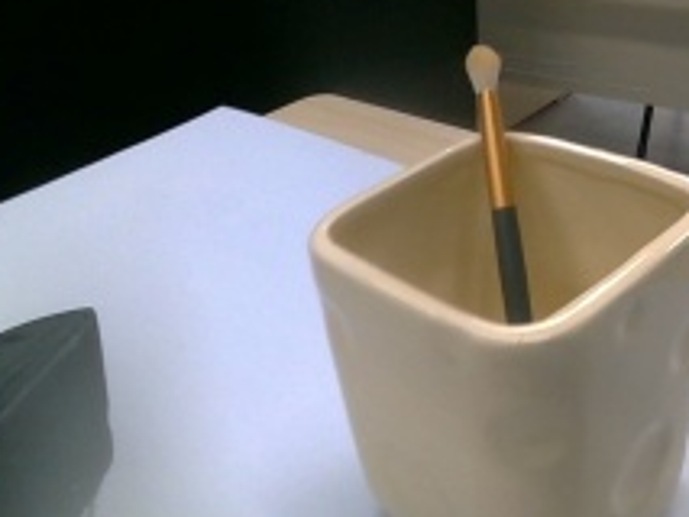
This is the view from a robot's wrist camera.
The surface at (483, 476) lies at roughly 16 cm from the camera.
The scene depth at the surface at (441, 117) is 133 cm.
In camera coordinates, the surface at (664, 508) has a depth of 20 cm.
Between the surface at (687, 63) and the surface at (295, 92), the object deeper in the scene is the surface at (687, 63).
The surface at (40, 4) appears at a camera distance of 80 cm.
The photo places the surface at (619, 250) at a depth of 20 cm.
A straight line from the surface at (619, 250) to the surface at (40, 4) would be 79 cm long.
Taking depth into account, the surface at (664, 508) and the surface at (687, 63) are 136 cm apart.
